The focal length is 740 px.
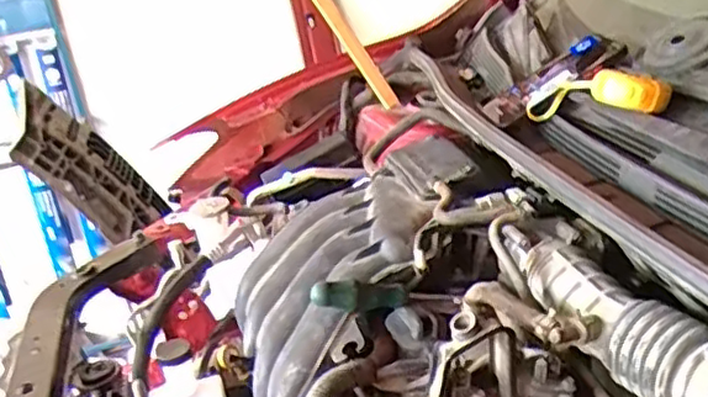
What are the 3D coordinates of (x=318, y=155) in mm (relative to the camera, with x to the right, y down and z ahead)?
(-56, -68, 1187)

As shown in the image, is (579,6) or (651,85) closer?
(651,85)

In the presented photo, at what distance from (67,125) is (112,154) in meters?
0.219

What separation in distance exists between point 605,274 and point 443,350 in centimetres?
18.7

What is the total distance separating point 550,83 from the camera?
823 millimetres

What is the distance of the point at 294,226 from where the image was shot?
924mm

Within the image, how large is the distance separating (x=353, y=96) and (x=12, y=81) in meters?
1.118

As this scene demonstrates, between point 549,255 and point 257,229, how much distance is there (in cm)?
49.8

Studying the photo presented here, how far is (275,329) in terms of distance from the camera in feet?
2.548

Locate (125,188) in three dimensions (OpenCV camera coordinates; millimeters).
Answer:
(-654, -30, 2112)

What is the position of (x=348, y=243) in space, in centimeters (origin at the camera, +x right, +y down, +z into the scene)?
(-0.6, 5.1, 83.8)

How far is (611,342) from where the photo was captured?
64.1 cm

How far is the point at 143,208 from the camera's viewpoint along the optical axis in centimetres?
223.0

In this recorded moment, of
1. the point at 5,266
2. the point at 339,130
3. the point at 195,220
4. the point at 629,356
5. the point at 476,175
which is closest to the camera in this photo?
the point at 629,356

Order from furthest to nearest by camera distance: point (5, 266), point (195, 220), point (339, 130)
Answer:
point (5, 266) > point (339, 130) > point (195, 220)

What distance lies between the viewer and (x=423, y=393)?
682 mm

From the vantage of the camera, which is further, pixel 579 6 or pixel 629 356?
pixel 579 6

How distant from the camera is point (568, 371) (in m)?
0.692

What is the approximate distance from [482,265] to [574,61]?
9.90 inches

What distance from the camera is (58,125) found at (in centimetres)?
182.9

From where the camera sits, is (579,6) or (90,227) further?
(90,227)

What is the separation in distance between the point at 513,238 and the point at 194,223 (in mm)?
484

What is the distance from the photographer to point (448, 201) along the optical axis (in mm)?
825
